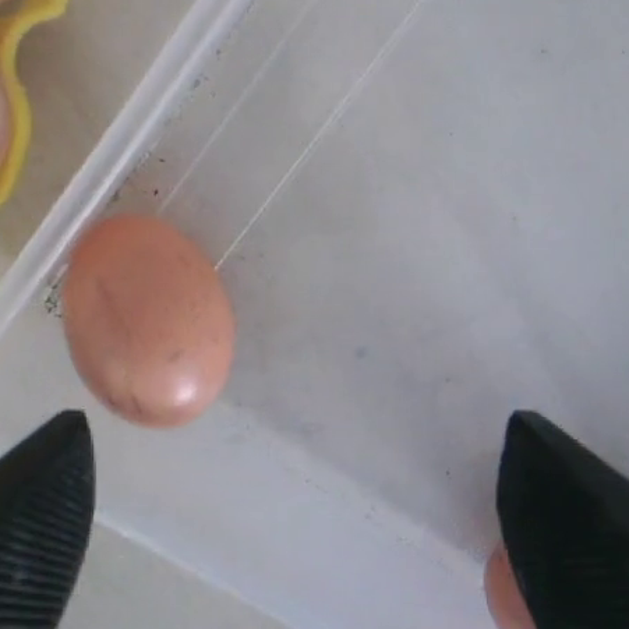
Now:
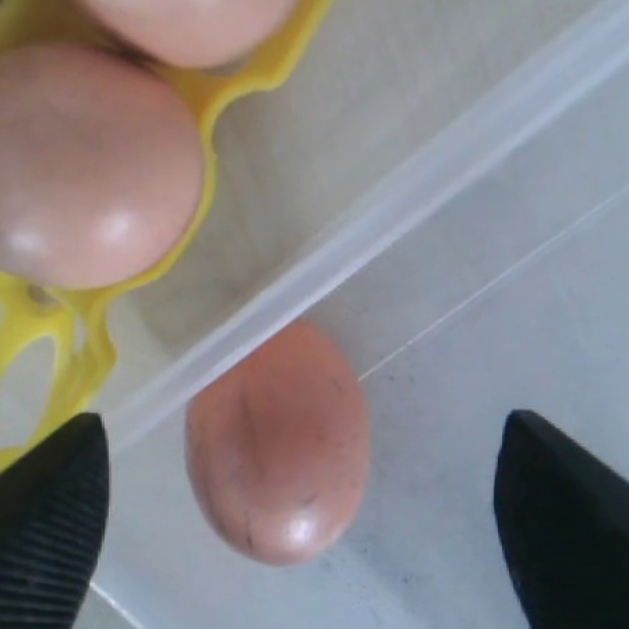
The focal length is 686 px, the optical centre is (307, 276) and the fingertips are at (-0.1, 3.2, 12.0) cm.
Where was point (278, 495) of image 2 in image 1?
[150, 360]
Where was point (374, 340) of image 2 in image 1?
[221, 226]
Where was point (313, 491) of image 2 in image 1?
[177, 348]
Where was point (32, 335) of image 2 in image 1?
out of view
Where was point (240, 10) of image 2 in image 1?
out of view
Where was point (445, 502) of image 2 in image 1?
[317, 361]
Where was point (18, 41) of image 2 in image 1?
out of view
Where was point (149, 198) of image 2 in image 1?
out of view
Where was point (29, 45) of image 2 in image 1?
out of view
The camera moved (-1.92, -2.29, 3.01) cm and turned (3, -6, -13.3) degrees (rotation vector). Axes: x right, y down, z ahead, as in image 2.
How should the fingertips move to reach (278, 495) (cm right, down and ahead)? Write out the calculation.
Match in image 1: (150, 360)
Lens distortion: small
With the camera's turn undone = (150, 360) rotated by (-3, 6, 13.3) degrees = (204, 365)
Disparity in y = 365 − 495 = -130 px
Pixels from centre = 365 − 276 = 89 px
Depth = (focal length × move down − pixels from centre × move ahead) ÷ disparity = (686 × (-2.29) − 89 × 3.01) ÷ (-130) = (-1570.94 − 267.89) ÷ (-130) = -1838.83 ÷ (-130) = 14.1 cm
Right of the camera = (x − centre x) × depth ÷ focal length = (278 − 307) × 14.1 ÷ 686 = -0.6 cm
Down from the camera = (y − centre y) × depth ÷ focal length = (495 − 276) × 14.1 ÷ 686 = 4.5 cm
Offset = (right, down, depth) − fingertips = (-0.6, 4.5, 14.1) − (-0.1, 3.2, 12.0) = (-0.5, 1.3, 2.1) cm
Between the fingers? no
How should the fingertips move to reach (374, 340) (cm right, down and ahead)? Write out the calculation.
Match in image 1: (221, 226)
Lens distortion: small
With the camera's turn undone = (221, 226) rotated by (-3, 6, 13.3) degrees = (302, 252)
Disparity in y = 252 − 340 = -88 px
Pixels from centre = 252 − 276 = -24 px
Depth = (focal length × move down − pixels from centre × move ahead) ÷ disparity = (686 × (-2.29) − (-24) × 3.01) ÷ (-88) = (-1570.94 − (-72.24)) ÷ (-88) = -1498.7 ÷ (-88) = 17.0 cm
Right of the camera = (x − centre x) × depth ÷ focal length = (374 − 307) × 17.0 ÷ 686 = 1.7 cm
Down from the camera = (y − centre y) × depth ÷ focal length = (340 − 276) × 17.0 ÷ 686 = 1.6 cm
Offset = (right, down, depth) − fingertips = (1.7, 1.6, 17.0) − (-0.1, 3.2, 12.0) = (1.8, -1.6, 5.0) cm
Between the fingers? no
